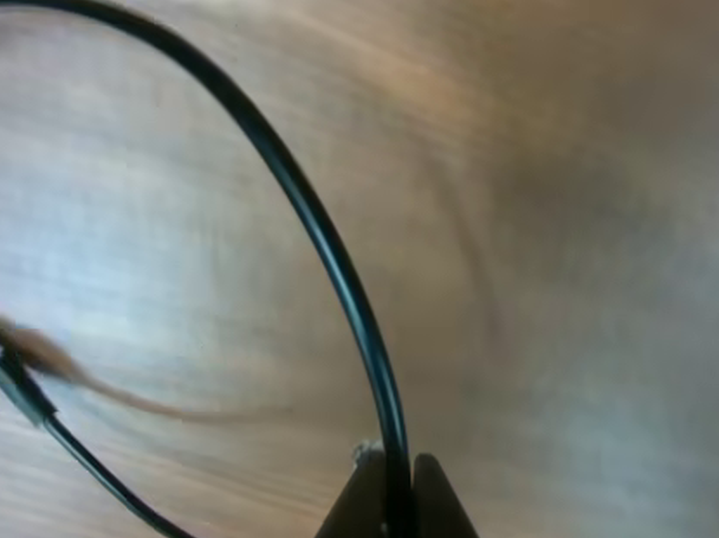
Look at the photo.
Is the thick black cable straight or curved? Curved
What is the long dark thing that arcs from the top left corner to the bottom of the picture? A black cable
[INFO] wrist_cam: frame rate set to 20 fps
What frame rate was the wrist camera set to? 20 fps
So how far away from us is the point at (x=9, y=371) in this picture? Approx. 15.9 centimetres.
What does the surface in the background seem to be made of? It seems to be made of brown wood or something with a wood-like finish.
